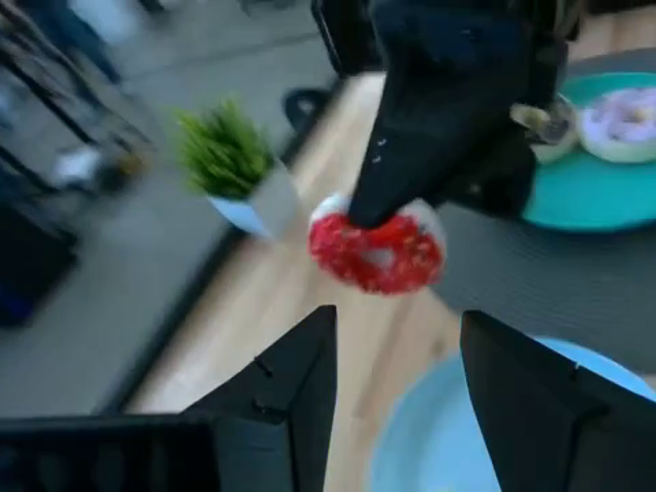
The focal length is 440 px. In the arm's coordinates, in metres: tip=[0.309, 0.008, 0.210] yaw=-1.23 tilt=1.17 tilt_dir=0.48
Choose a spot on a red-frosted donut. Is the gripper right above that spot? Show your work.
Red-frosted donut: pixel (375, 249)
Where the gripper would land: below the picture
Error right in the picture ≈ -0.011 m
Error up in the picture ≈ 0.043 m
Picture right, in the arm's axes = (cos(yaw), sin(yaw)) = (cos(-1.23), sin(-1.23)) = (0.334, -0.942)
Picture up, in the arm's axes = (-sin(yaw), cos(yaw)) = (0.942, 0.334)
Move = error right × picture right + error up × picture up = -0.011 × (0.334, -0.942) + 0.043 × (0.942, 0.334) = (0.037, 0.025) m
Goal = tip + move = (0.309, 0.008) + (0.037, 0.025) = (0.346, 0.033) m
Length of the move = √(0.037² + 0.025²) = 0.045 m
Lined up (within 0.02 m)? 0.045 ≥ 0.02, so no
